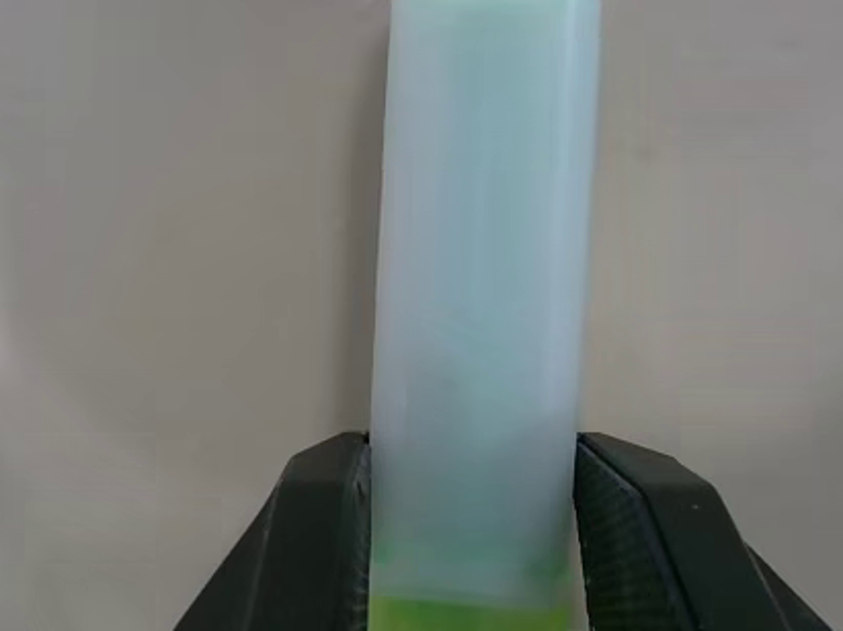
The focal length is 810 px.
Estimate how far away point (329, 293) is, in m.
0.098
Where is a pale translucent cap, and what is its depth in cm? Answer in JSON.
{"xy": [478, 464], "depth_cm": 9.3}
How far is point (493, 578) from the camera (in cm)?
9.4
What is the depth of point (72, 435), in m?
0.121
